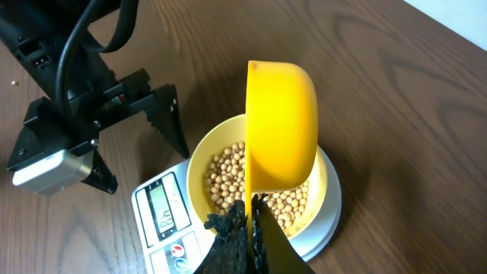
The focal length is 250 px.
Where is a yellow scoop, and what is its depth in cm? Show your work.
Location: (281, 107)
Edges: (245, 140), (316, 141)
Apparent size = √((316 - 245)² + (141 - 140)²) = 71 px
Real size ≈ 2.8 cm
Distance = focal length × real size / apparent size = 250 × 2.8 / 71 = 9.9 cm
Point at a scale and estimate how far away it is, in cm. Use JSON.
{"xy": [176, 240], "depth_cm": 25.6}
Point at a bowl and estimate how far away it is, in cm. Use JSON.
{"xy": [227, 133], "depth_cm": 24.0}
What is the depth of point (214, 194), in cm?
23.1
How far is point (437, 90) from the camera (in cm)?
30.7
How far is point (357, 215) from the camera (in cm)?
25.7
